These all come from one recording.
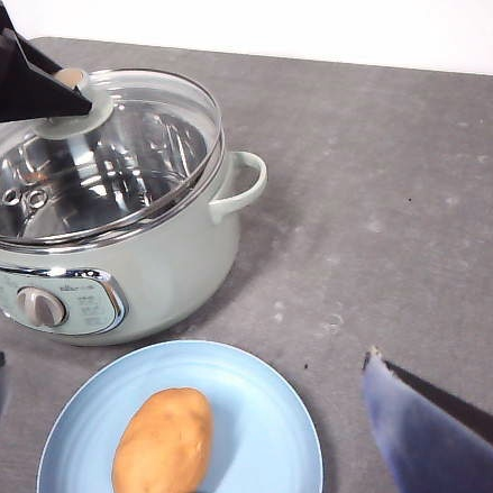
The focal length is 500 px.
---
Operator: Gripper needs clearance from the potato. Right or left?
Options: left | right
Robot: right
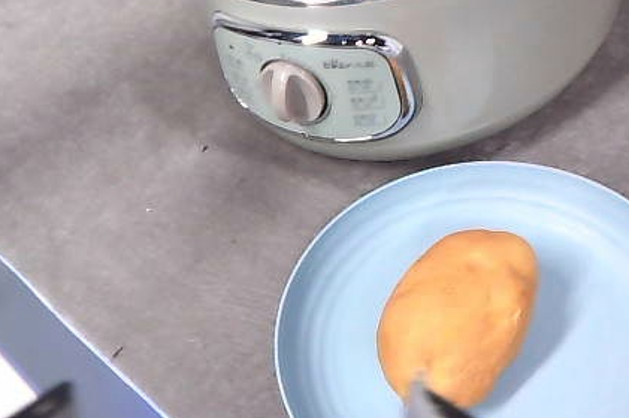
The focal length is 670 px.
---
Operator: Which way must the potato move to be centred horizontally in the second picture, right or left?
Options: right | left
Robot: left
